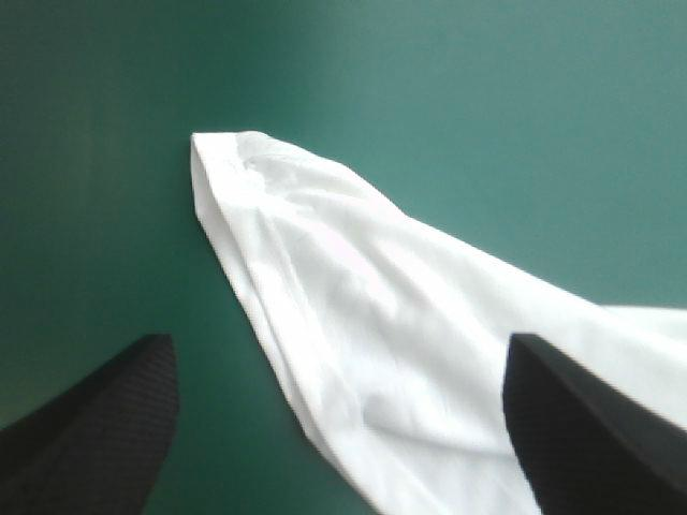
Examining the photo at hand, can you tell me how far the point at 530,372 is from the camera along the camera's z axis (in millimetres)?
104

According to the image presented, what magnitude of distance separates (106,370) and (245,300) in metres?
0.17

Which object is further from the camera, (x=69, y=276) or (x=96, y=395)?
(x=69, y=276)

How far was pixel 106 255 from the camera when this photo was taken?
10.45 inches

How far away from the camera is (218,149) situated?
28.8 cm

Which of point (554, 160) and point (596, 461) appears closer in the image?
point (596, 461)

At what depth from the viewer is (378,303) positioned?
0.26 meters

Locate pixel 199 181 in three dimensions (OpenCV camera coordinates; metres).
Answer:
(-0.074, -0.026, 0.282)

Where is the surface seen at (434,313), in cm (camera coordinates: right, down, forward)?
(4.7, 4.1, 26.4)

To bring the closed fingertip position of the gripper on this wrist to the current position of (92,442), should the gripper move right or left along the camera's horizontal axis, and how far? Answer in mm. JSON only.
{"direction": "left", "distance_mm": 40}

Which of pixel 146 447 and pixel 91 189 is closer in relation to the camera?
pixel 146 447

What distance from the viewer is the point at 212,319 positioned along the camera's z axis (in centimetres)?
25.9

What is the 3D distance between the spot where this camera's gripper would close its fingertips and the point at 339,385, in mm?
133

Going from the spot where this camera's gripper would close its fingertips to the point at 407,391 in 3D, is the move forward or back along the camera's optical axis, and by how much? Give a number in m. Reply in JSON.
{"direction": "forward", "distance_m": 0.125}

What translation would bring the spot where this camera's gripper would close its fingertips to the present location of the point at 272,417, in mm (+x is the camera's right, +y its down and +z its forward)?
(-32, 54, 125)

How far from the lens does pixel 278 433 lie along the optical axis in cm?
24.3

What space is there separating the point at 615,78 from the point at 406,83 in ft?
0.43

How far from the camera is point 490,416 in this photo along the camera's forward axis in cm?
24.4

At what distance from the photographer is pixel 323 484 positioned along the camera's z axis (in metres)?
0.24

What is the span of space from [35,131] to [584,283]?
0.30 metres

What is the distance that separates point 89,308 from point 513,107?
0.26 meters

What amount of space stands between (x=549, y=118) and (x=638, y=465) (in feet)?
0.91

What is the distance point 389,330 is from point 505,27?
0.687ft

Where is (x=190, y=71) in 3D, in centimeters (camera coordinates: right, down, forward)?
(-8.6, -9.2, 30.8)

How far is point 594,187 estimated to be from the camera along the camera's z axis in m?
0.30
